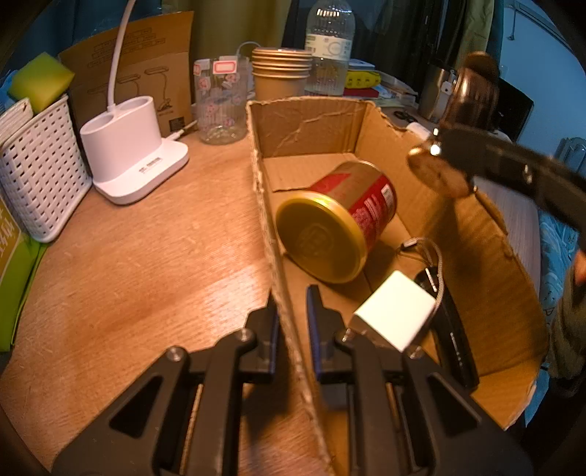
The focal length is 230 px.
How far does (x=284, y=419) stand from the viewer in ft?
0.290

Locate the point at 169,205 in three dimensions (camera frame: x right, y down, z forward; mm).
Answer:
(-105, -27, 172)

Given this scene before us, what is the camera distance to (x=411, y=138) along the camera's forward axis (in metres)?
0.151

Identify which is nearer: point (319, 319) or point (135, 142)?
point (319, 319)

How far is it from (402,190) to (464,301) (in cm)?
10.4

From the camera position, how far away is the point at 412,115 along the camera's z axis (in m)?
0.426

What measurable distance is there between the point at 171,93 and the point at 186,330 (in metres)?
0.264

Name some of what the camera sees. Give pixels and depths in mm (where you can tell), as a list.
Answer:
- white charger block (397,311): 104 mm
- red-and-gold can (337,227): 104 mm
- wooden desk (147,275): 130 mm
- cardboard box (293,330)

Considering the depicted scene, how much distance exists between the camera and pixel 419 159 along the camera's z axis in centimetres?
8.9

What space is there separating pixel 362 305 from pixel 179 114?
293 millimetres

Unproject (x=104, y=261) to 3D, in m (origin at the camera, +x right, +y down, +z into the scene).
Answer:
(-0.144, 0.019, 0.129)

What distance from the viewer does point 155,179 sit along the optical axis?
180 mm

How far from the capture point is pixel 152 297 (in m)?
0.121

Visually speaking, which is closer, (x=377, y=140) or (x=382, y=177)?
(x=382, y=177)

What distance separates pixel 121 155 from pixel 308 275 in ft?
0.686

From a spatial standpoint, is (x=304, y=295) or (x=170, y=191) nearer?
(x=304, y=295)

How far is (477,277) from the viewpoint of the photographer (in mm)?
104

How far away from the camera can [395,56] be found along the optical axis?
0.679 metres
